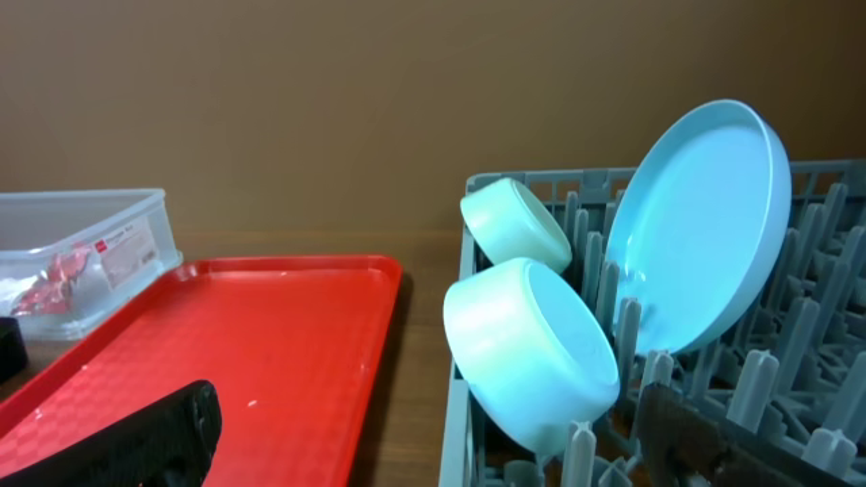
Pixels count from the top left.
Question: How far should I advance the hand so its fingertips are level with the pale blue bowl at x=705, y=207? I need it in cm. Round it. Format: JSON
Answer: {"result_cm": 23}

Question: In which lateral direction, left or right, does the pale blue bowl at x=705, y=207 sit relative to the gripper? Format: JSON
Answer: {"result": "right"}

